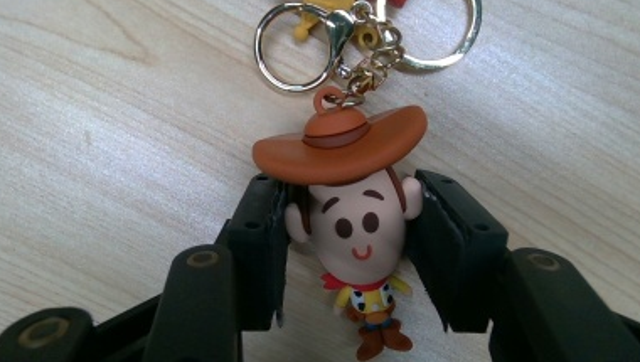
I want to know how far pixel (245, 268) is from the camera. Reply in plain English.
I'd estimate 3 inches.

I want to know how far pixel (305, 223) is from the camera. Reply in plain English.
I'd estimate 3 inches.

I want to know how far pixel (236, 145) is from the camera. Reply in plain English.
I'd estimate 4 inches.

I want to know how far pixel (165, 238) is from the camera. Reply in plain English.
I'd estimate 4 inches.

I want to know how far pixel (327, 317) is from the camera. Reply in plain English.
I'd estimate 4 inches.

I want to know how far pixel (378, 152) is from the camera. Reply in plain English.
I'd estimate 3 inches.

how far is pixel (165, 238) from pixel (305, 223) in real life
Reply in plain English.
I'd say 2 inches.

